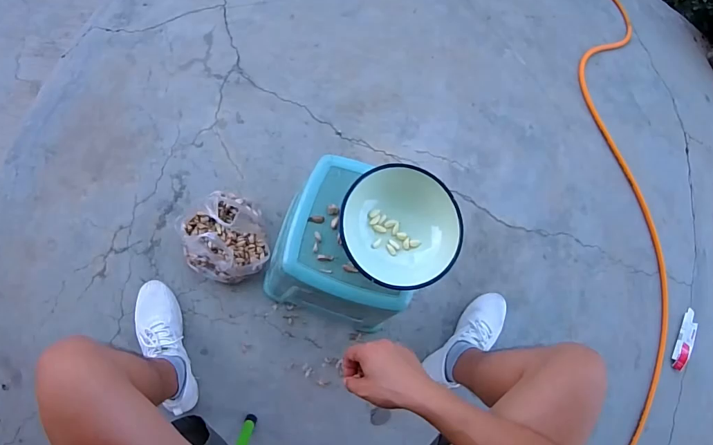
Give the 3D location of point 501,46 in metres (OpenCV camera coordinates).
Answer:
(0.490, -0.570, 1.260)

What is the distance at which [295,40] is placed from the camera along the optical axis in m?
1.112

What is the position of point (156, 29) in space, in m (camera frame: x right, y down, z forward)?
(-0.570, -0.566, 1.049)

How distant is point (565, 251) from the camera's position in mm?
1103

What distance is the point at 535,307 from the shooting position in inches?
41.55

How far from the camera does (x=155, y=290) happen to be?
838mm

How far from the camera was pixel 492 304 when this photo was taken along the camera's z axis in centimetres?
97.3

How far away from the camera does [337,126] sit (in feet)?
3.480

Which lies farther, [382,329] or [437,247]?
[382,329]

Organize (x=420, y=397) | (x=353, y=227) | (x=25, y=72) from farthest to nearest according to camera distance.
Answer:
1. (x=25, y=72)
2. (x=353, y=227)
3. (x=420, y=397)

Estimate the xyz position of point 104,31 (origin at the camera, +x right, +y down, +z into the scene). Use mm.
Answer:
(-742, -577, 1021)

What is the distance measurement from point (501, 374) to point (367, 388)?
0.763ft

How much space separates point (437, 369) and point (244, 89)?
82.5 cm

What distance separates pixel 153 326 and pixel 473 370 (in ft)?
2.077

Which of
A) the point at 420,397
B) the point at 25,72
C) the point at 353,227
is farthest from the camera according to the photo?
the point at 25,72

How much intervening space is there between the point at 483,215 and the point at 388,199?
0.465 meters

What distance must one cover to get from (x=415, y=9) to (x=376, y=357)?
3.663ft

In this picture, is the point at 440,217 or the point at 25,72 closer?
the point at 440,217

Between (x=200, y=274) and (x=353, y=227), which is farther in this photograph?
(x=200, y=274)

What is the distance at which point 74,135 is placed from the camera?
929 millimetres

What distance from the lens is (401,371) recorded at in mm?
486

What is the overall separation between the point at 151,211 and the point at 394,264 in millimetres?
607

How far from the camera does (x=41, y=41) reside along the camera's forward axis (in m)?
1.491
